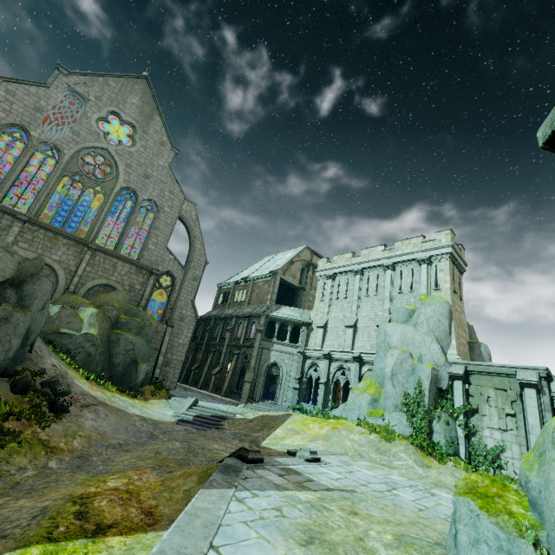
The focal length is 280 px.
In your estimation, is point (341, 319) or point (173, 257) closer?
point (341, 319)

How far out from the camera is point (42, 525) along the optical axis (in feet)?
17.9

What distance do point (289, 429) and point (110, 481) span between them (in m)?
10.8

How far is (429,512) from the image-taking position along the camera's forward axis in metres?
7.73

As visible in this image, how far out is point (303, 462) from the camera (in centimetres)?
1016

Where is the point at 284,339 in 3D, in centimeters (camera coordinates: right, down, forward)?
(114, 1086, 4862)

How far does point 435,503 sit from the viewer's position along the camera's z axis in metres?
8.72

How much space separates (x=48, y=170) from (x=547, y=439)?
51.6m

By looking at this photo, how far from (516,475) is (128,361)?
25.4 meters

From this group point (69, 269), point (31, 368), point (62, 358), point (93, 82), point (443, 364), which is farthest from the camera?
point (93, 82)

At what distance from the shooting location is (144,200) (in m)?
28.6

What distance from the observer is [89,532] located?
5.40m

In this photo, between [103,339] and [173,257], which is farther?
[173,257]

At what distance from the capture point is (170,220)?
99.3 ft

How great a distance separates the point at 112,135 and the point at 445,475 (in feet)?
138

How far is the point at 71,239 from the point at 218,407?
18741 millimetres

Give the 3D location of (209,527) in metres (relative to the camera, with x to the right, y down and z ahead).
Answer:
(-1.13, 4.15, 4.61)

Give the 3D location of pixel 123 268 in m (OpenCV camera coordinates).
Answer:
(-14.53, -0.86, 26.19)

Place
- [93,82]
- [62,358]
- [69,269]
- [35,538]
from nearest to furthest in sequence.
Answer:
[35,538], [62,358], [69,269], [93,82]

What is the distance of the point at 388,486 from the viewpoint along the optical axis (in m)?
9.45

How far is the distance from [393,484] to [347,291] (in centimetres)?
1989

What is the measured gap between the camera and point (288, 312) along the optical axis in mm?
31000

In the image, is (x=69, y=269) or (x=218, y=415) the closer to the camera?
(x=218, y=415)
